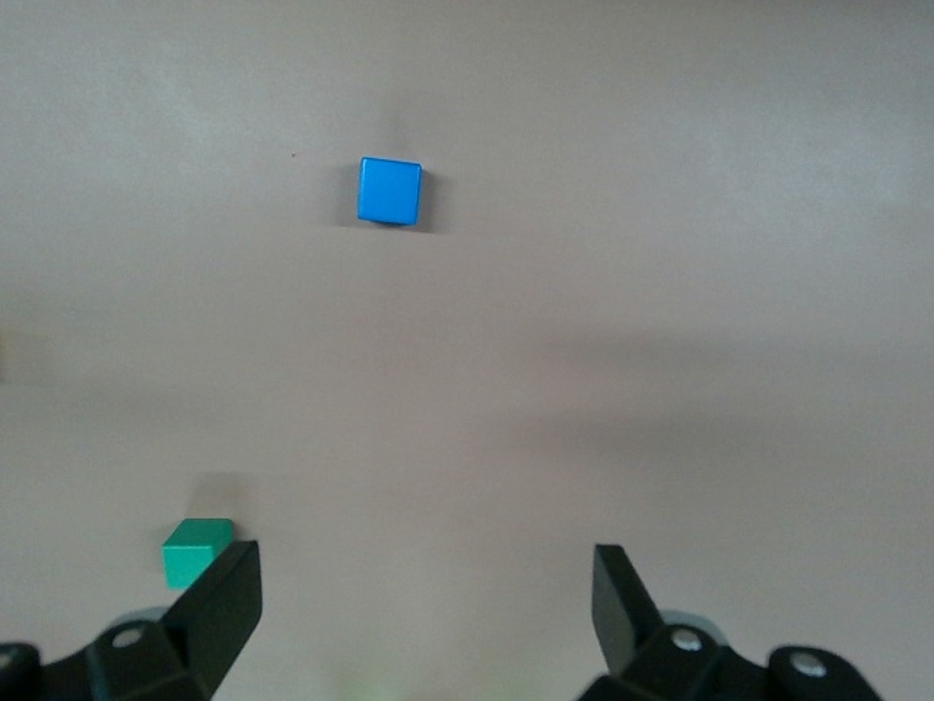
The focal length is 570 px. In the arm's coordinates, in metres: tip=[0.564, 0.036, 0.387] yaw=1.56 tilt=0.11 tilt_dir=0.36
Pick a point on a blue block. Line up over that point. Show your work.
Blue block: pixel (390, 183)
Going straight down, the gripper lands at: (438, 326)
Offset right in the image: about -0.037 m
Offset up in the image: about 0.129 m
Image right, in the arm's axes = (cos(yaw), sin(yaw)) = (cos(1.56), sin(1.56)) = (0.011, 1.000)
Image up, in the arm's axes = (-sin(yaw), cos(yaw)) = (-1.000, 0.011)
Move = offset right * image right + offset up * image up = -0.037 * (0.011, 1.000) + 0.129 * (-1.000, 0.011) = (-0.129, -0.036) m
New position = tip + move = (0.564, 0.036) + (-0.129, -0.036) = (0.435, 0.000) m
Distance to move = sqrt((-0.129)^2 + (-0.036)^2) = 0.134 m
Lined up already (within 0.02 m)? 0.134 >= 0.02, so no
